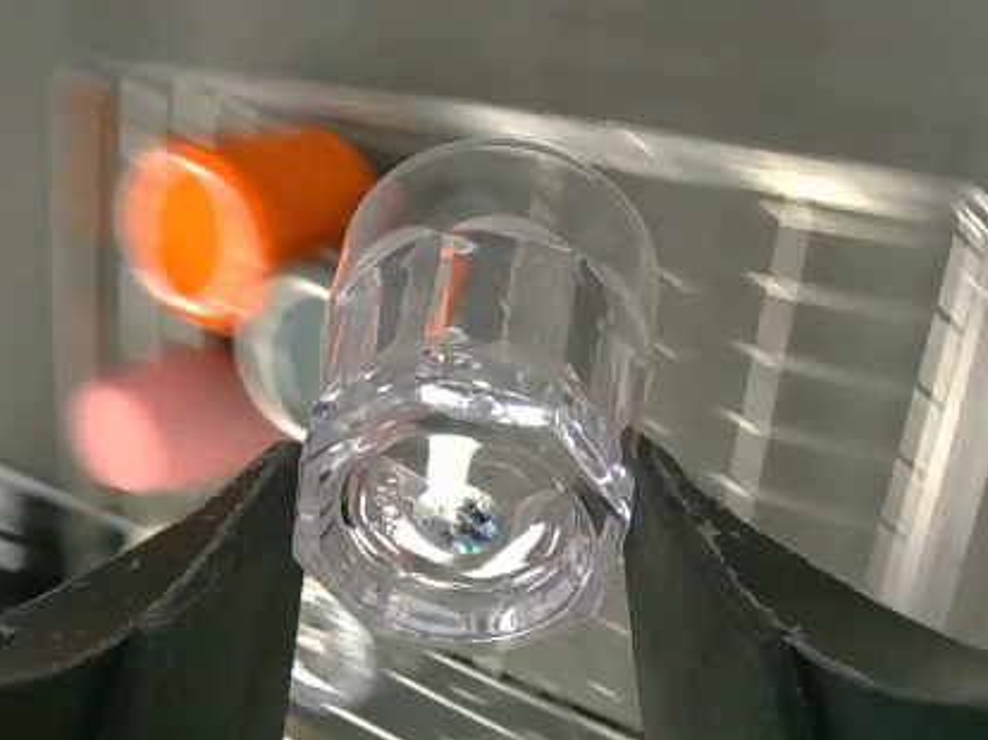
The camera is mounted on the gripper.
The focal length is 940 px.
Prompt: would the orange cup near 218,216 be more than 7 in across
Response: No

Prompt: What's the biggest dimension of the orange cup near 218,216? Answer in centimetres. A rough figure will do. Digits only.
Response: 11

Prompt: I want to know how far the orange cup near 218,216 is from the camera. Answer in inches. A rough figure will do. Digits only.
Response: 16

